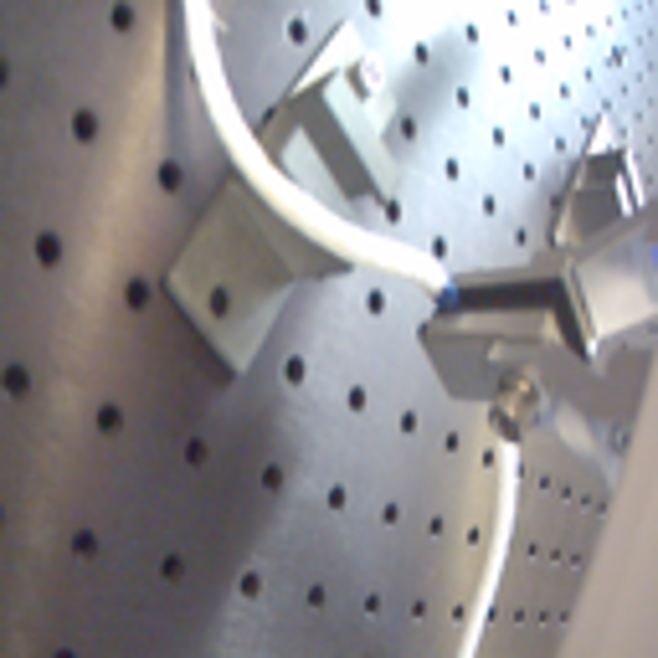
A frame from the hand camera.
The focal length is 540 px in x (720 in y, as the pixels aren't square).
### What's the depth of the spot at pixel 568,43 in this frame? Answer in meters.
~0.263 meters

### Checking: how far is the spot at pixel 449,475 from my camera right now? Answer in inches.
~7.9 inches

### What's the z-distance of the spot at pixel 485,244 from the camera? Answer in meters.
~0.211 meters

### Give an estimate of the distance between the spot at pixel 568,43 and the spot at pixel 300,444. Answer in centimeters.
~22.6 centimeters

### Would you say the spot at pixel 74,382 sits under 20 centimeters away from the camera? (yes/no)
yes

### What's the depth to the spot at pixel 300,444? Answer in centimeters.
~15.9 centimeters

